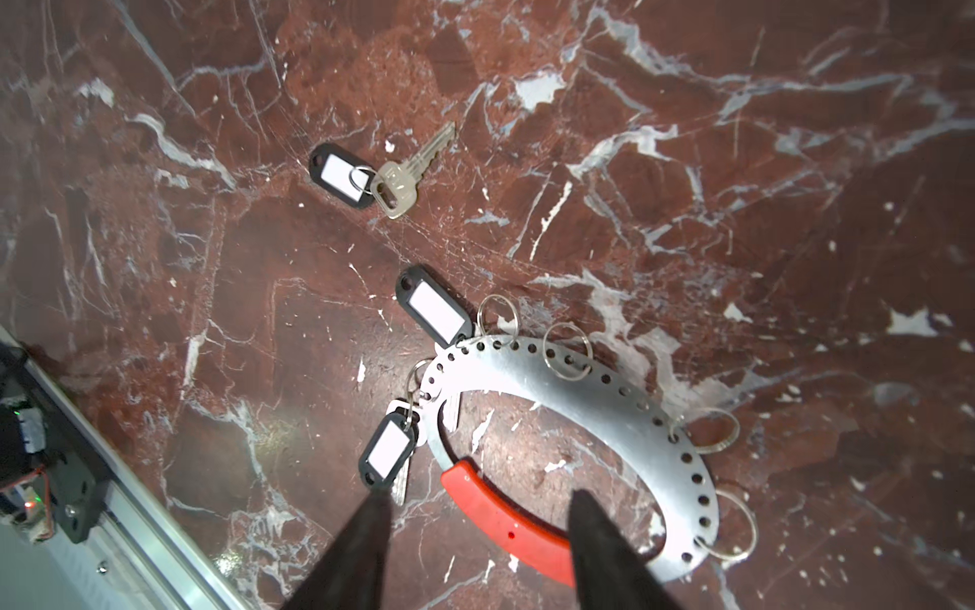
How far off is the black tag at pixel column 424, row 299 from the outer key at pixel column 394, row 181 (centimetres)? My estimate is 5.9 cm.
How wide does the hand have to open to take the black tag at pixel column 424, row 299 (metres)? About 0.021 m.
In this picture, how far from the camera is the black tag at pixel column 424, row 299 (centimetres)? Roughly 17.1 cm.
